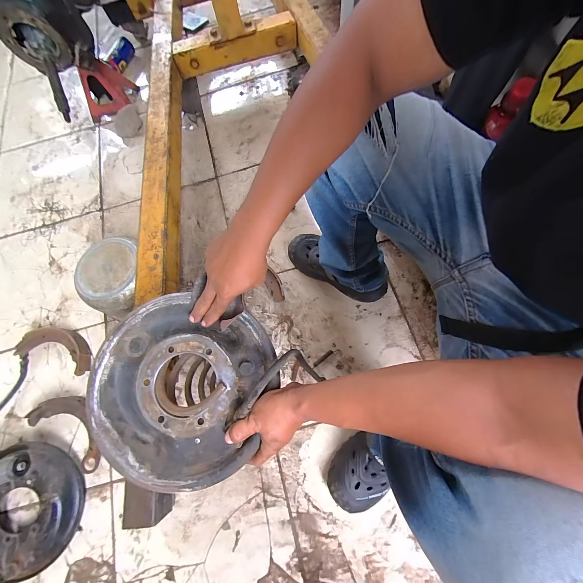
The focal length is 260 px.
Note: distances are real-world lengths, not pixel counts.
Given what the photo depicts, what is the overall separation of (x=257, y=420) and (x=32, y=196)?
1114 millimetres

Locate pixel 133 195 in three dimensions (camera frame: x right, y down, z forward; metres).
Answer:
(-0.534, -0.326, 0.871)

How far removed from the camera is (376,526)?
0.546 metres

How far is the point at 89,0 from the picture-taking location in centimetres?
82.8

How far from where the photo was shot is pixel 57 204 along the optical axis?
0.873 metres

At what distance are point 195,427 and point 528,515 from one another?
14.16 inches

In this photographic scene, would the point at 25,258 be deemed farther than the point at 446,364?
Yes

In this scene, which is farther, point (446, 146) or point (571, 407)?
point (446, 146)

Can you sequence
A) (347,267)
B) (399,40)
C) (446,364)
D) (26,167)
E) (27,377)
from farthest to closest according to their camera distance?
(26,167) → (27,377) → (347,267) → (446,364) → (399,40)

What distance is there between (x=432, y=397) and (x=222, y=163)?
3.039 ft

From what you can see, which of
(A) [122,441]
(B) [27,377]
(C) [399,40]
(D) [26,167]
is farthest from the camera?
(D) [26,167]

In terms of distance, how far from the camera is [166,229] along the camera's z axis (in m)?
0.630

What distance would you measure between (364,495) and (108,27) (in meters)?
1.887

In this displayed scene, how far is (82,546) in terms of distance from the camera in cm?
57.5

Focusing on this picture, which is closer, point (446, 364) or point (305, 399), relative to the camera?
point (446, 364)

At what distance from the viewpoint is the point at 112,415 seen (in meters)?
0.371

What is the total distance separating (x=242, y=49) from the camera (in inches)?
33.35

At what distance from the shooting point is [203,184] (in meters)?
0.871

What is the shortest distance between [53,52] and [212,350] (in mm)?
926

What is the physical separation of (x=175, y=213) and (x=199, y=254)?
0.145m

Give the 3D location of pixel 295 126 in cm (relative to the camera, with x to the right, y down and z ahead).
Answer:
(0.4, -17.1, 26.7)

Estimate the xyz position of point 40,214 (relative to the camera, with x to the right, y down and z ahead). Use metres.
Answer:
(-0.838, -0.256, 0.859)

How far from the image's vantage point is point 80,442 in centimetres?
63.5
